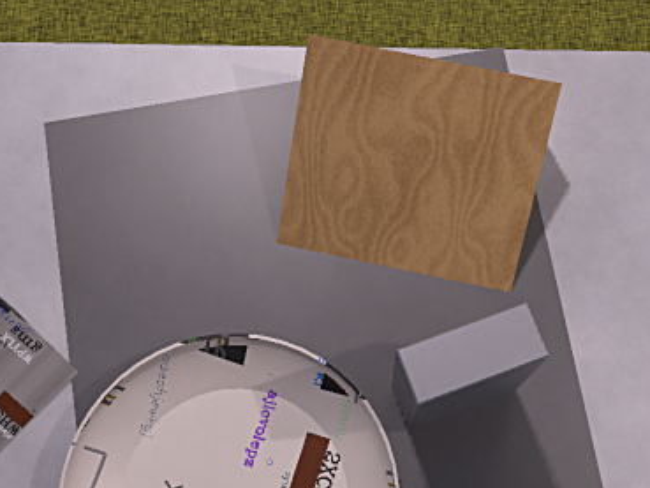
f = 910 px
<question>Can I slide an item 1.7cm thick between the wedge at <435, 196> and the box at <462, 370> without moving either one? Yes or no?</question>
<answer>yes</answer>
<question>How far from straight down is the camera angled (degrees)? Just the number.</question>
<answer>18</answer>
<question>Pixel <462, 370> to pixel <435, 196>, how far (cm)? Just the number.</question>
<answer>12.8</answer>
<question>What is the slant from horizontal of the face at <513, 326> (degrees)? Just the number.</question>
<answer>0</answer>
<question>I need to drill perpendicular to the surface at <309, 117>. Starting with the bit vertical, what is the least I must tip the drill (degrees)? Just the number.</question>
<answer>31</answer>
